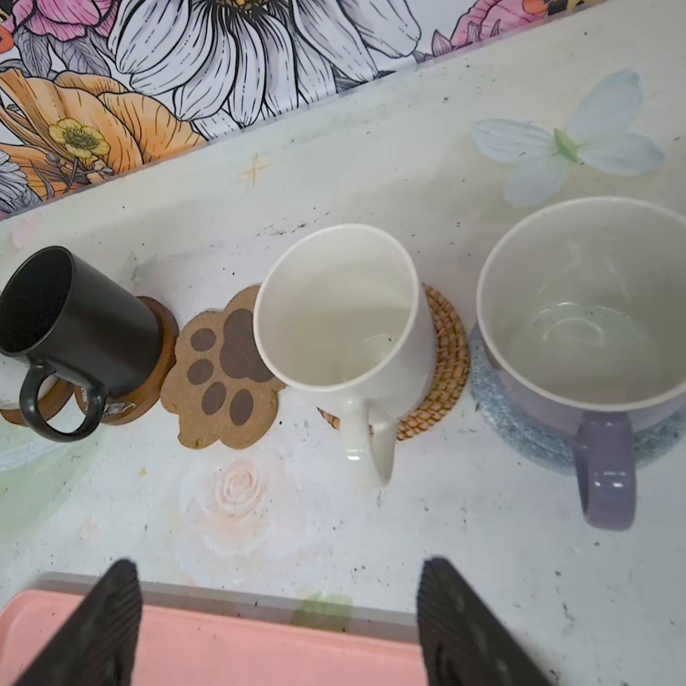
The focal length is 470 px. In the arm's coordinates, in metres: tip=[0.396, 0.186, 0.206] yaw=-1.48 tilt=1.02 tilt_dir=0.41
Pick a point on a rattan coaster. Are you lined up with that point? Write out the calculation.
Rattan coaster: at (452, 342)
Spot straight below the gripper: (441, 579)
Gap right in the picture ≈ 0.027 m
Gap up in the picture ≈ 0.122 m
Picture right, in the arm's axes = (cos(yaw), sin(yaw)) = (cos(-1.48), sin(-1.48)) = (0.091, -0.996)
Picture up, in the arm's axes = (-sin(yaw), cos(yaw)) = (0.996, 0.091)
Move = gap right · picture right + gap up · picture up = 0.027 · (0.091, -0.996) + 0.122 · (0.996, 0.091) = (0.124, -0.016) m
New position = tip + move = (0.396, 0.186) + (0.124, -0.016) = (0.520, 0.170) m
Distance to move = √(0.124² + (-0.016)²) = 0.125 m
Lined up (within 0.02 m)? 0.125 ≥ 0.02, so no
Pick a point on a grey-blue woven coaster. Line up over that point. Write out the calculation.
Grey-blue woven coaster: at (545, 447)
Spot straight below the gripper: (441, 579)
Gap right in the picture ≈ 0.063 m
Gap up in the picture ≈ 0.057 m
Picture right, in the arm's axes = (cos(yaw), sin(yaw)) = (cos(-1.48), sin(-1.48)) = (0.091, -0.996)
Picture up, in the arm's axes = (-sin(yaw), cos(yaw)) = (0.996, 0.091)
Move = gap right · picture right + gap up · picture up = 0.063 · (0.091, -0.996) + 0.057 · (0.996, 0.091) = (0.063, -0.058) m
New position = tip + move = (0.396, 0.186) + (0.063, -0.058) = (0.459, 0.128) m
Distance to move = √(0.063² + (-0.058)²) = 0.086 m
Lined up before the move (within 0.02 m)? 0.086 ≥ 0.02, so no
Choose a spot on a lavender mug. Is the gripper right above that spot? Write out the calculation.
Lavender mug: at (624, 304)
Spot straight below the gripper: (441, 579)
Gap right in the picture ≈ 0.113 m
Gap up in the picture ≈ 0.114 m
Picture right, in the arm's axes = (cos(yaw), sin(yaw)) = (cos(-1.48), sin(-1.48)) = (0.091, -0.996)
Picture up, in the arm's axes = (-sin(yaw), cos(yaw)) = (0.996, 0.091)
Move = gap right · picture right + gap up · picture up = 0.113 · (0.091, -0.996) + 0.114 · (0.996, 0.091) = (0.124, -0.102) m
New position = tip + move = (0.396, 0.186) + (0.124, -0.102) = (0.520, 0.084) m
Distance to move = √(0.124² + (-0.102)²) = 0.161 m
Lined up (within 0.02 m)? 0.161 ≥ 0.02, so no
